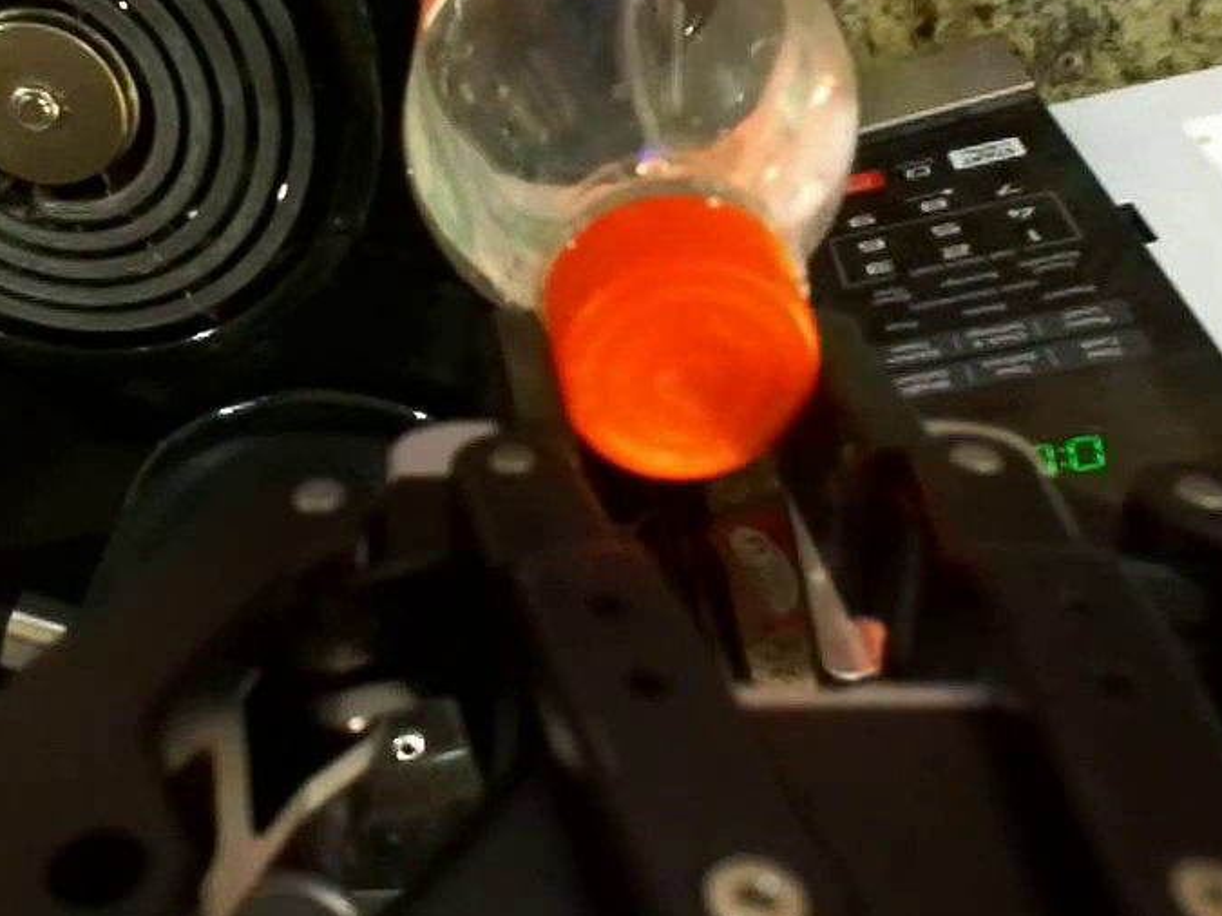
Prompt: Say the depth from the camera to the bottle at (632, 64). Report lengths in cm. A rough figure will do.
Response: The depth is 18 cm.

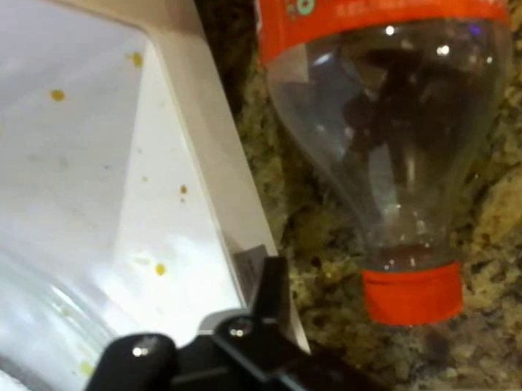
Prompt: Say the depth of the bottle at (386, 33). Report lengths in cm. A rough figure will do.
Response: The depth is 13 cm.

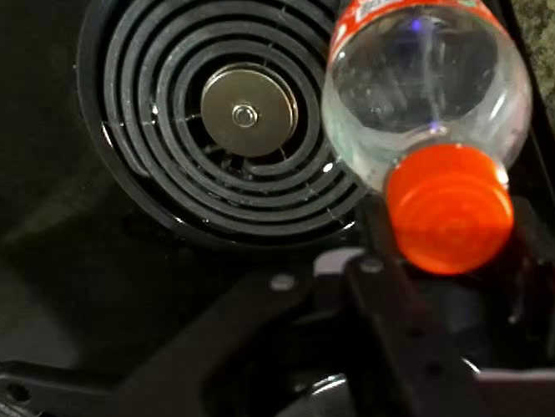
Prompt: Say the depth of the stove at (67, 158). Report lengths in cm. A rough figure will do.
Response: The depth is 44 cm.

